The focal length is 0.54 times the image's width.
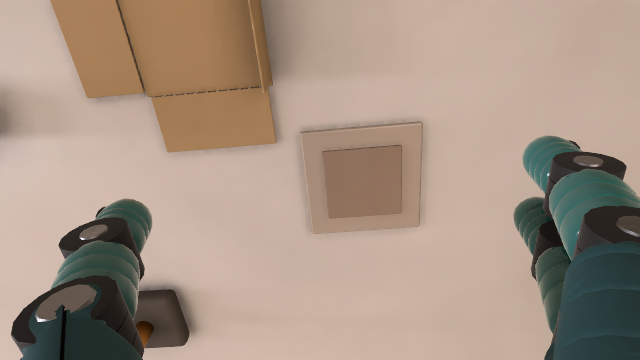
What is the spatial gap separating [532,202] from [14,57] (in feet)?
1.492

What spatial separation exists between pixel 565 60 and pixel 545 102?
4.2 centimetres

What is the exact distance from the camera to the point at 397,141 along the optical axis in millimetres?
375

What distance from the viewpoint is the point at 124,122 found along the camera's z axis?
37.6cm

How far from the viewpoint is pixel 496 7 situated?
1.063ft

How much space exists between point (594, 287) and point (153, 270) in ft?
1.620

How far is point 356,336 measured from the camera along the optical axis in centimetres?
51.2

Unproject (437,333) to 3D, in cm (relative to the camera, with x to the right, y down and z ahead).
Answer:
(16.8, 22.0, 50.7)

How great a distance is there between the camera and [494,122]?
37.1 cm

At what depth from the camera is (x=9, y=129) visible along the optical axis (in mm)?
381

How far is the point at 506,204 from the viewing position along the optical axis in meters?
0.414

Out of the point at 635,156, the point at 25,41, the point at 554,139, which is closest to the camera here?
the point at 554,139

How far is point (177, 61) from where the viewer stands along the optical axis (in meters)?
0.345

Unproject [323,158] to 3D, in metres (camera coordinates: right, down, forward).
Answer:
(0.004, -0.023, 0.382)

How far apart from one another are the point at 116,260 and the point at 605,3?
42.7cm

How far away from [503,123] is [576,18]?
11.0cm

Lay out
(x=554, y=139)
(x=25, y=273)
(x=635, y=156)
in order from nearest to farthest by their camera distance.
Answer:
(x=554, y=139) → (x=635, y=156) → (x=25, y=273)

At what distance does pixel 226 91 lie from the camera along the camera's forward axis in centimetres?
35.5

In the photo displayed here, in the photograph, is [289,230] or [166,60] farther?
[289,230]

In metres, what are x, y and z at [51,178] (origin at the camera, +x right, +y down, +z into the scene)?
(-0.307, -0.002, 0.406)

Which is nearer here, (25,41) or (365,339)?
(25,41)

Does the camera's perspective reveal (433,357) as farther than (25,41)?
Yes

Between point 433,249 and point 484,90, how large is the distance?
198 mm
